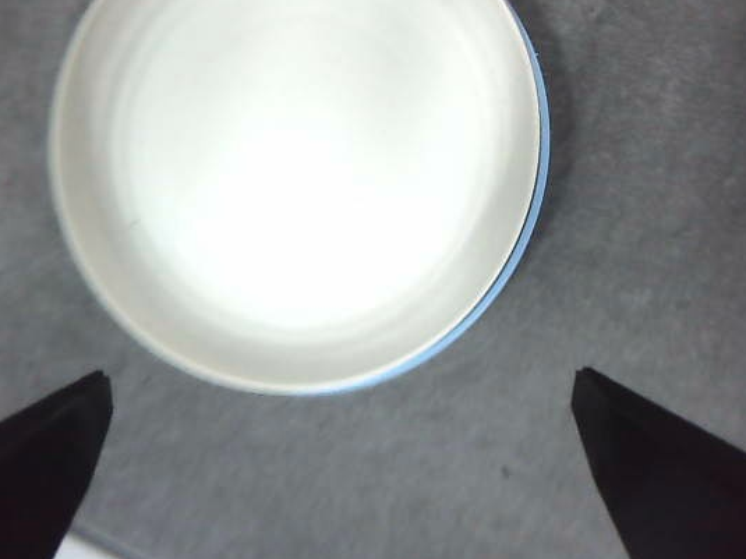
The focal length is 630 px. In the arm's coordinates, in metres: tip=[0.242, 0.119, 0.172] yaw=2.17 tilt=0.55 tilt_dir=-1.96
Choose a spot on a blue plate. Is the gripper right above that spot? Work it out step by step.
Blue plate: pixel (538, 116)
Where the gripper would land: (446, 340)
Error right in the picture ≈ 0.036 m
Error up in the picture ≈ 0.086 m
Picture right, in the arm's axes = (cos(yaw), sin(yaw)) = (cos(2.17), sin(2.17)) = (-0.564, 0.826)
Picture up, in the arm's axes = (-sin(yaw), cos(yaw)) = (-0.826, -0.564)
Move = error right × picture right + error up × picture up = 0.036 × (-0.564, 0.826) + 0.086 × (-0.826, -0.564) = (-0.091, -0.019) m
New position = tip + move = (0.242, 0.119) + (-0.091, -0.019) = (0.151, 0.100) m
Length of the move = √((-0.091)² + (-0.019)²) = 0.093 m
Lined up (within 0.02 m)? 0.093 ≥ 0.02, so no
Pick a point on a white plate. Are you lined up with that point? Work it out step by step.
White plate: pixel (296, 137)
Where the gripper would land: (446, 340)
Error right in the picture ≈ -0.068 m
Error up in the picture ≈ 0.086 m
Picture right, in the arm's axes = (cos(yaw), sin(yaw)) = (cos(2.17), sin(2.17)) = (-0.564, 0.826)
Picture up, in the arm's axes = (-sin(yaw), cos(yaw)) = (-0.826, -0.564)
Move = error right × picture right + error up × picture up = -0.068 × (-0.564, 0.826) + 0.086 × (-0.826, -0.564) = (-0.033, -0.105) m
New position = tip + move = (0.242, 0.119) + (-0.033, -0.105) = (0.209, 0.014) m
Length of the move = √((-0.033)² + (-0.105)²) = 0.110 m
Lined up (within 0.02 m)? 0.110 ≥ 0.02, so no
